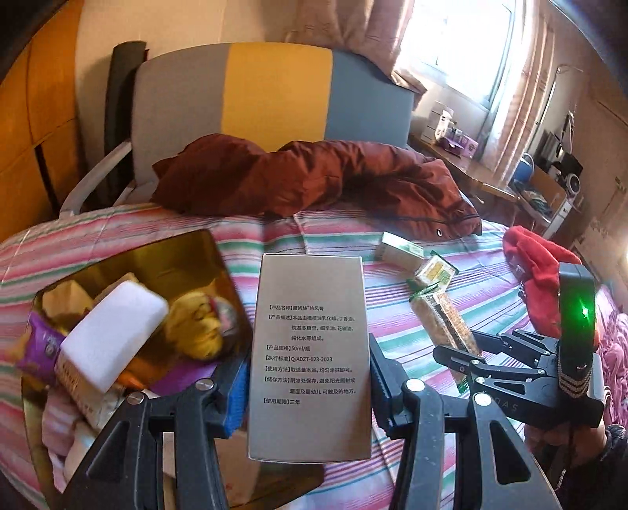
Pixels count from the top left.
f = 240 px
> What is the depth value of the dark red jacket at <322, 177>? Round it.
0.35 meters
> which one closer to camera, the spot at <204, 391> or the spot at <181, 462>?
the spot at <181, 462>
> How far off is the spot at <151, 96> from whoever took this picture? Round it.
0.56 meters
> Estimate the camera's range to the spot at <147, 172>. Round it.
0.73 meters
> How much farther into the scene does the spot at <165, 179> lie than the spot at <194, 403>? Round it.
0.28 meters
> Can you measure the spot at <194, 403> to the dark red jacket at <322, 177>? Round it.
0.35 meters
